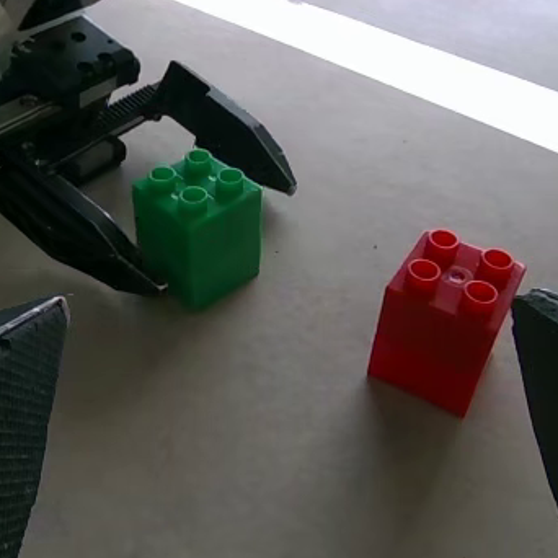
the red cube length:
4.6 cm.
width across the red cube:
3.0 cm.
